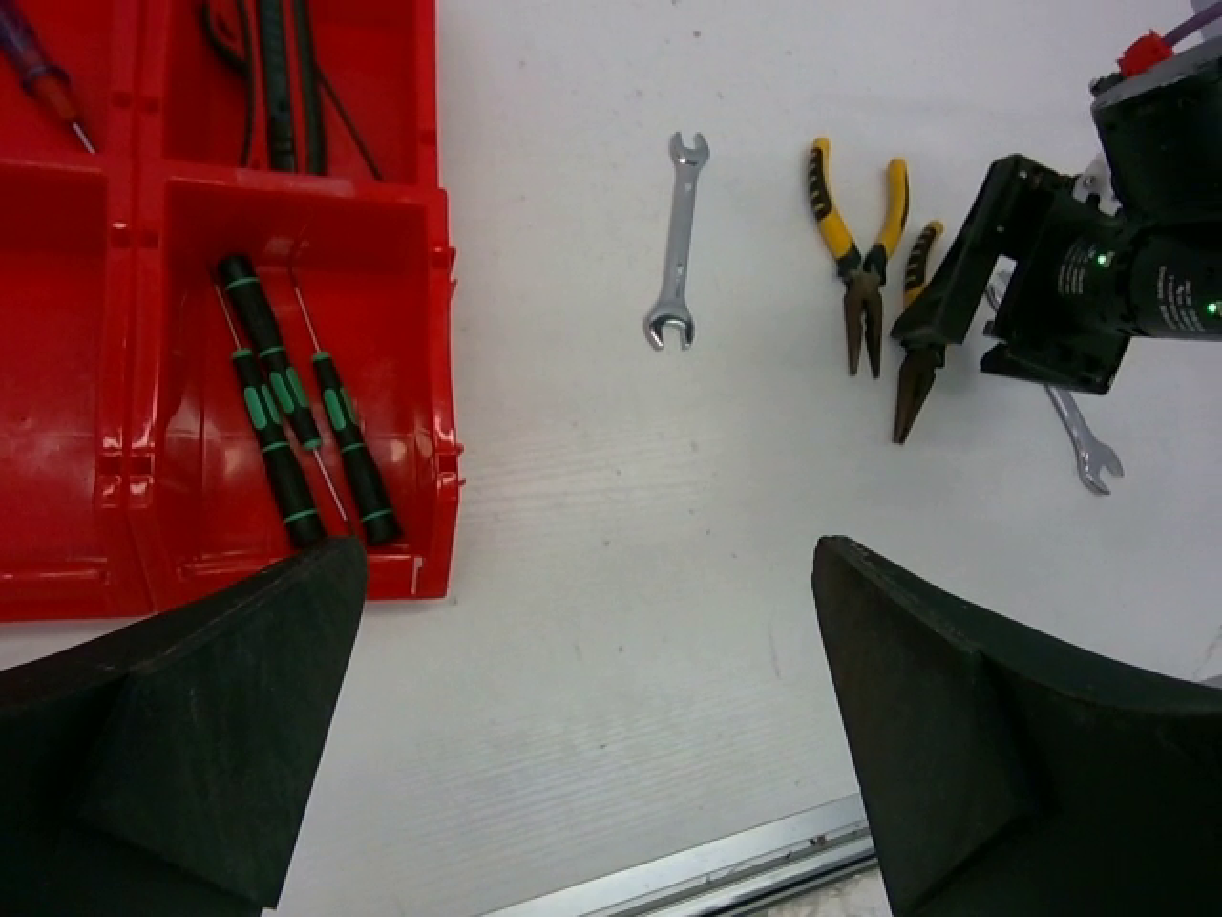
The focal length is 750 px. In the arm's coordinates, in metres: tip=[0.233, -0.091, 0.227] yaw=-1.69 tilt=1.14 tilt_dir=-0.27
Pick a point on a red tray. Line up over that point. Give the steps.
Red tray: pixel (138, 507)
Spot straight below the gripper: (458, 606)
Gap right in the image ≈ -0.124 m
Gap up in the image ≈ 0.029 m
Image right, in the arm's axes = (cos(yaw), sin(yaw)) = (cos(-1.69), sin(-1.69)) = (-0.119, -0.993)
Image up, in the arm's axes = (-sin(yaw), cos(yaw)) = (0.993, -0.119)
Move = gap right * image right + gap up * image up = -0.124 * (-0.119, -0.993) + 0.029 * (0.993, -0.119) = (0.044, 0.120) m
New position = tip + move = (0.233, -0.091) + (0.044, 0.120) = (0.277, 0.029) m
Distance to move = sqrt(0.044^2 + 0.120^2) = 0.128 m
Lined up to begin with (within 0.02 m)? 0.128 >= 0.02, so no
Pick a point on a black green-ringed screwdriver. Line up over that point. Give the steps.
Black green-ringed screwdriver: pixel (294, 501)
Spot straight below the gripper: (458, 606)
Gap right in the image ≈ -0.078 m
Gap up in the image ≈ 0.045 m
Image right, in the arm's axes = (cos(yaw), sin(yaw)) = (cos(-1.69), sin(-1.69)) = (-0.119, -0.993)
Image up, in the arm's axes = (-sin(yaw), cos(yaw)) = (0.993, -0.119)
Move = gap right * image right + gap up * image up = -0.078 * (-0.119, -0.993) + 0.045 * (0.993, -0.119) = (0.054, 0.072) m
New position = tip + move = (0.233, -0.091) + (0.054, 0.072) = (0.287, -0.019) m
Distance to move = sqrt(0.054^2 + 0.072^2) = 0.090 m
Lined up to begin with (within 0.02 m)? 0.090 >= 0.02, so no
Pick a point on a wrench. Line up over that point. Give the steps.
Wrench: pixel (690, 161)
Spot straight below the gripper: (458, 606)
Gap right in the image ≈ 0.130 m
Gap up in the image ≈ 0.276 m
Image right, in the arm's axes = (cos(yaw), sin(yaw)) = (cos(-1.69), sin(-1.69)) = (-0.119, -0.993)
Image up, in the arm's axes = (-sin(yaw), cos(yaw)) = (0.993, -0.119)
Move = gap right * image right + gap up * image up = 0.130 * (-0.119, -0.993) + 0.276 * (0.993, -0.119) = (0.259, -0.162) m
New position = tip + move = (0.233, -0.091) + (0.259, -0.162) = (0.492, -0.253) m
Distance to move = sqrt(0.259^2 + (-0.162)^2) = 0.305 m
Lined up to begin with (within 0.02 m)? 0.305 >= 0.02, so no
